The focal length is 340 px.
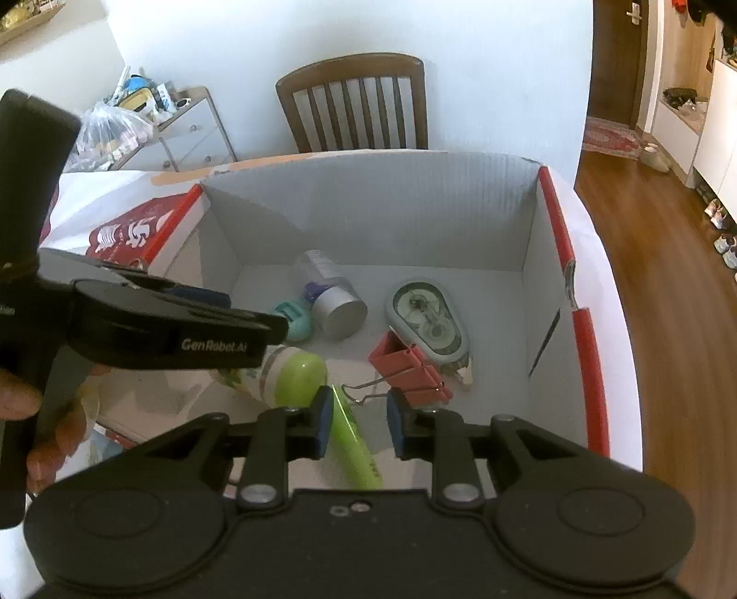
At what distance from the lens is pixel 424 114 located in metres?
0.899

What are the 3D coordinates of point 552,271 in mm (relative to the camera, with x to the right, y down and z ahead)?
(105, -24, 167)

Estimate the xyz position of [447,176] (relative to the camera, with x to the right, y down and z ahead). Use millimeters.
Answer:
(59, -96, 218)

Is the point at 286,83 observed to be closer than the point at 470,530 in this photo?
No

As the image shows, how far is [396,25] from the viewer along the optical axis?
27.95 inches

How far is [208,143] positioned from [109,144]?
40.6 cm

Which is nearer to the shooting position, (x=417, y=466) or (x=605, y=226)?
(x=417, y=466)

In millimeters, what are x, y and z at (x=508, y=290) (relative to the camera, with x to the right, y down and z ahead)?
(118, -20, 259)

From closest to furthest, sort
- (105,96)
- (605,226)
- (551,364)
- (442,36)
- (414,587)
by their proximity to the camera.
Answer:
1. (414,587)
2. (551,364)
3. (442,36)
4. (105,96)
5. (605,226)

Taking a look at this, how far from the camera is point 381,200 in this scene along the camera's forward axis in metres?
0.248

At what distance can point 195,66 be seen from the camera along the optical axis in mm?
875

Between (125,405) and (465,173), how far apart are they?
283 millimetres

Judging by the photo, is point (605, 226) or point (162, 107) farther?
point (605, 226)

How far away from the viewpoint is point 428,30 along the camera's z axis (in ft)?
2.312

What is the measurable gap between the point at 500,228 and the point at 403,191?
79mm

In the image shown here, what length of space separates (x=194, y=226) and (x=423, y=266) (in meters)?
0.198

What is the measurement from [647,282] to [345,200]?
4.841 ft

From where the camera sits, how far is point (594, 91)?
5.337ft

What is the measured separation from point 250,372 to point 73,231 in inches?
27.47

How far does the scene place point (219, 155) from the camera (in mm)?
1105

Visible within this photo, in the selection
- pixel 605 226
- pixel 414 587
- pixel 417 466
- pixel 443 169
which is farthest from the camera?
pixel 605 226

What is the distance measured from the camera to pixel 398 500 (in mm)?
55

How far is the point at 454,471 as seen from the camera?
64 millimetres
